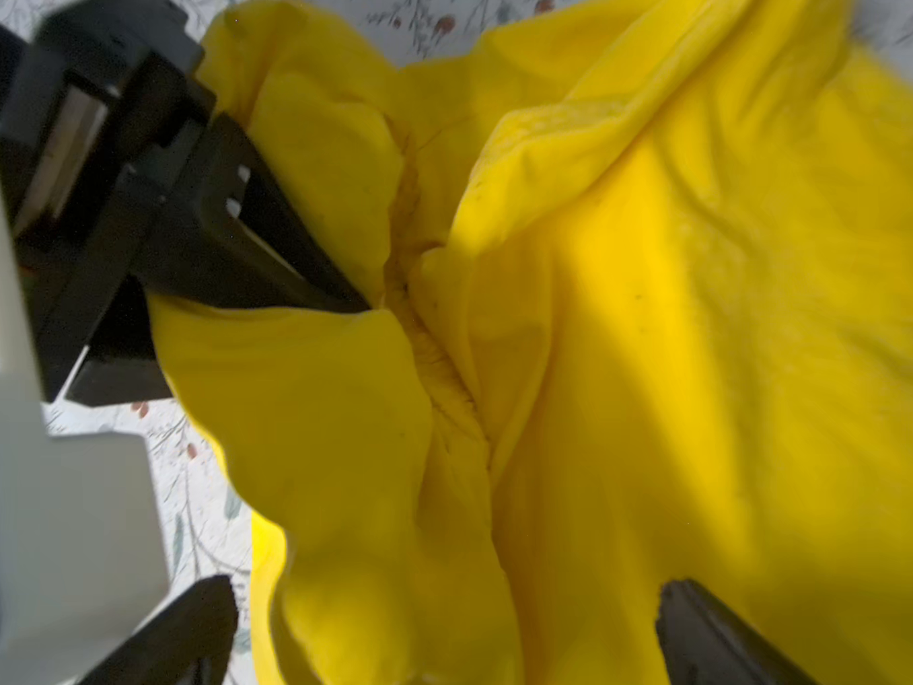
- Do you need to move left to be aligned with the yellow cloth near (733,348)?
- No.
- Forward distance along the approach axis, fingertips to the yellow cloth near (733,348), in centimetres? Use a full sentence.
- In the gripper's forward direction, the gap from the tips to the yellow cloth near (733,348) measures 6.5 centimetres.
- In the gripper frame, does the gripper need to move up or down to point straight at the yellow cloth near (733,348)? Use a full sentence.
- To aim directly at the yellow cloth near (733,348), the end effector must shift, in its own frame, up.
